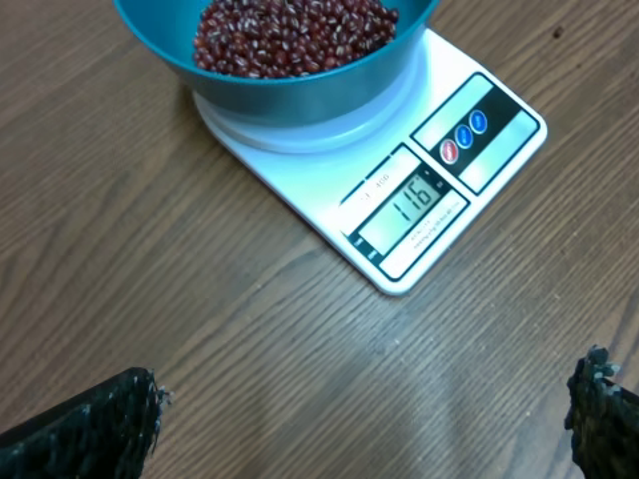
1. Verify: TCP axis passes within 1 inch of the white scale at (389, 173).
Yes
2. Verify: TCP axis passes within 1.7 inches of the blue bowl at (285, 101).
No
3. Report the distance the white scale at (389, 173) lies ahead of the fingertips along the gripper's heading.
179 millimeters
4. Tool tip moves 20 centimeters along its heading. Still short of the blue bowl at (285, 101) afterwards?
No
